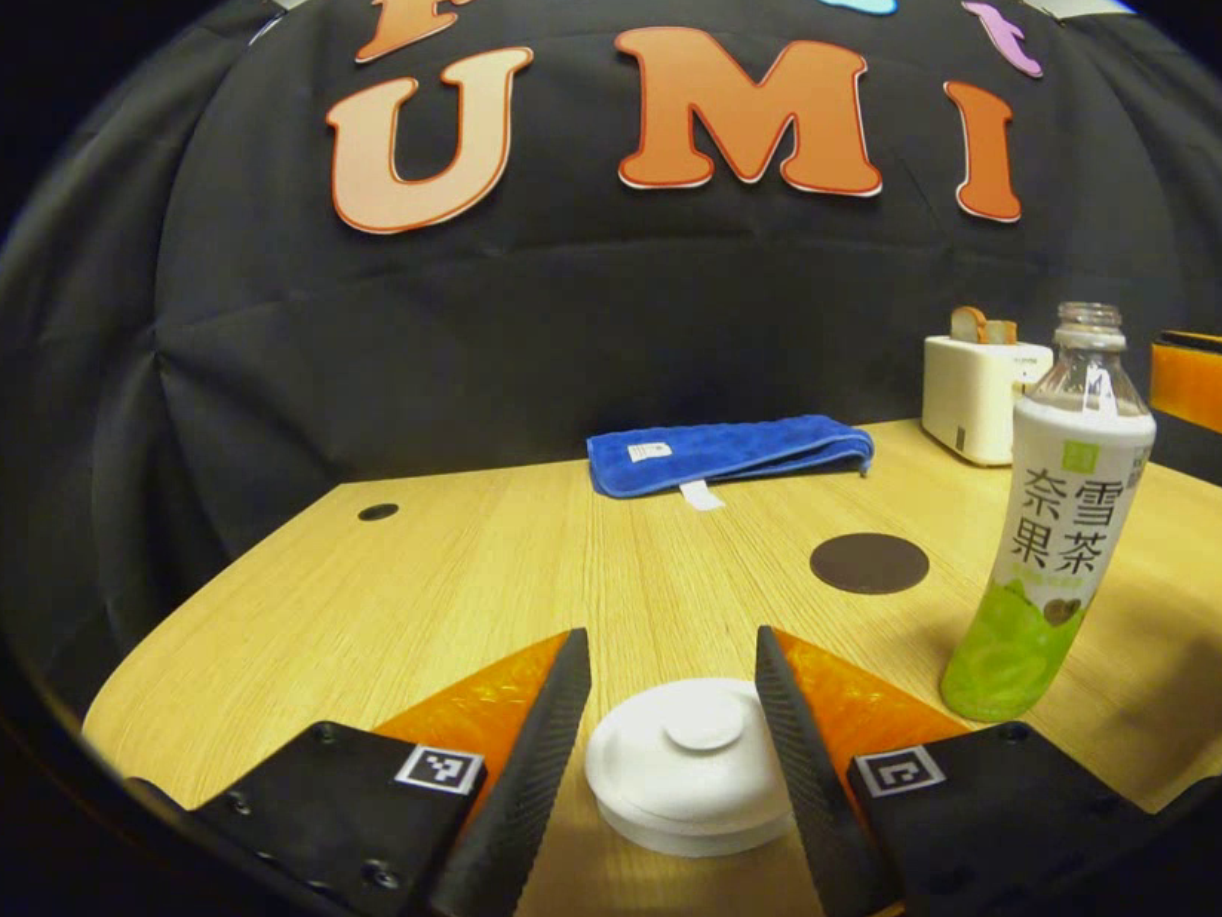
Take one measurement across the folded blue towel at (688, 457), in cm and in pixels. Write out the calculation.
Real size ≈ 36.4 cm
Opposite edges: (588, 469), (871, 437)
Size in pixels = √((871 − 588)² + (469 − 437)²) = 285 px
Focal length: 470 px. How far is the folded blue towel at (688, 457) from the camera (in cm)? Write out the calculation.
Distance = focal length × real size / size in pixels = 470 × 36.4 / 285 = 60.0 cm
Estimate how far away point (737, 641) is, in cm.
28.1
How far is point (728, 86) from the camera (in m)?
0.456
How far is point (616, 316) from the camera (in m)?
0.595
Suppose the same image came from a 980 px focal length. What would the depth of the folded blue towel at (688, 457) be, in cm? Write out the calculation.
Distance = focal length × real size / size in pixels = 980 × 36.4 / 285 = 125.2 cm
